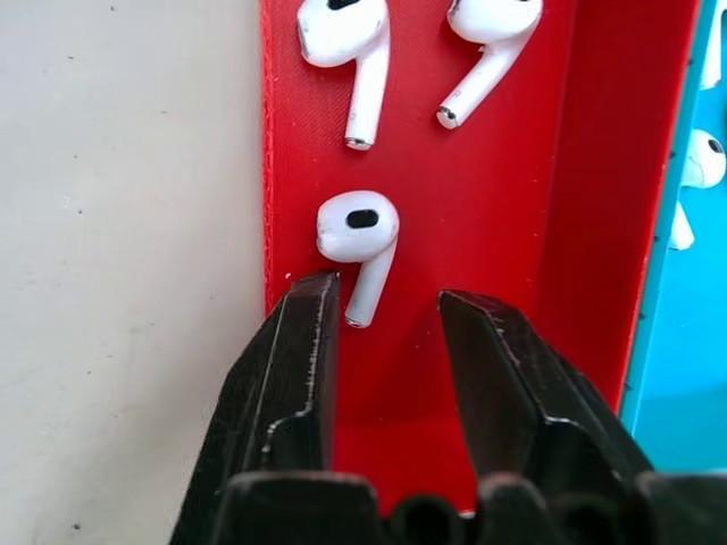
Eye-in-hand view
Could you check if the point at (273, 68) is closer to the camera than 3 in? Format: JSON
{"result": false}
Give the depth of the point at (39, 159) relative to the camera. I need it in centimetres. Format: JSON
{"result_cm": 9.0}
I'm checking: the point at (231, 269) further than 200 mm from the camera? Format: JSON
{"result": false}
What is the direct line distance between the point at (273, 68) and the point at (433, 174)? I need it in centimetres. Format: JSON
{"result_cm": 4.1}
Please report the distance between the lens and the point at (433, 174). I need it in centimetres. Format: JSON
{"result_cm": 10.3}
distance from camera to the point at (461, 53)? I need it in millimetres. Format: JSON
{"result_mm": 98}
